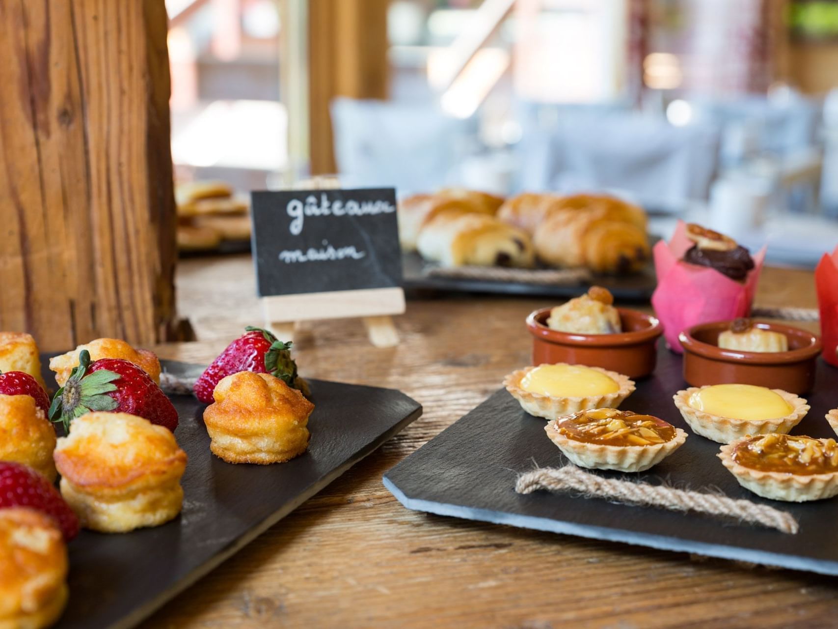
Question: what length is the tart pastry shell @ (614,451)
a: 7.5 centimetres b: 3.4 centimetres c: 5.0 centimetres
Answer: c

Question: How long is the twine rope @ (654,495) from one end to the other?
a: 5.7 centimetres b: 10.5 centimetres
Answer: b

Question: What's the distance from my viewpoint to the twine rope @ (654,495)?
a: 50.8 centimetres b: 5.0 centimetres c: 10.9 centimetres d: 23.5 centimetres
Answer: a

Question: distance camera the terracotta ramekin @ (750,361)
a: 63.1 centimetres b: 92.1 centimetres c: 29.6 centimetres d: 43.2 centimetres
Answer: a

